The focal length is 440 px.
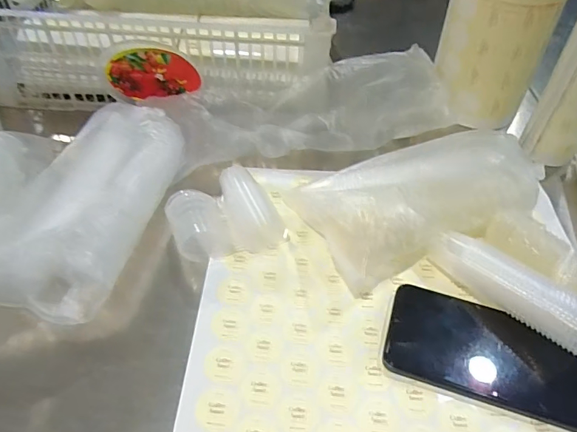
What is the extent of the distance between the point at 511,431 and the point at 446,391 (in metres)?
0.045

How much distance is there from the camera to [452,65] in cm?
50.4

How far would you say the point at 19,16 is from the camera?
1.564 feet

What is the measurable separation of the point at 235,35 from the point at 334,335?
0.317 m

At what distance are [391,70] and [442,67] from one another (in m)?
0.094

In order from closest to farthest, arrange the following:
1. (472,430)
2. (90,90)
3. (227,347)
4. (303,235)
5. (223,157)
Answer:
(472,430)
(227,347)
(303,235)
(223,157)
(90,90)

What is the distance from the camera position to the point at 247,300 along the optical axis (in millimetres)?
356

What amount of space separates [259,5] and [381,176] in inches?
13.23

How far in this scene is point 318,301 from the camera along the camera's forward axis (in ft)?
1.176

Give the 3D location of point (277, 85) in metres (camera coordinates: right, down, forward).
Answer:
(-0.013, -0.148, 0.503)

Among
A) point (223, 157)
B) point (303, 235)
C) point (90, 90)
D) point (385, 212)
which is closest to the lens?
point (385, 212)

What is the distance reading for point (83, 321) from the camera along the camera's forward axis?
0.330 m

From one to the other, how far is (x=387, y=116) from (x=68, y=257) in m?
0.333

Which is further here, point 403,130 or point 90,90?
point 90,90

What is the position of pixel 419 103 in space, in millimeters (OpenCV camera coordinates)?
(137, -117, 462)

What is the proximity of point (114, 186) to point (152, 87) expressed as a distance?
0.577ft

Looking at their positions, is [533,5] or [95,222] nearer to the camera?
[95,222]

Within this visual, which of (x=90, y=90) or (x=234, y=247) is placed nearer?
(x=234, y=247)

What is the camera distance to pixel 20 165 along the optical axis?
42.6cm

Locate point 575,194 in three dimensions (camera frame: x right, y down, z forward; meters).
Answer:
(0.280, -0.021, 0.434)

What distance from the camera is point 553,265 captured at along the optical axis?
343mm

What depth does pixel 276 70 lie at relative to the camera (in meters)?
0.487

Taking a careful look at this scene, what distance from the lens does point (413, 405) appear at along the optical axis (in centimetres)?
30.1
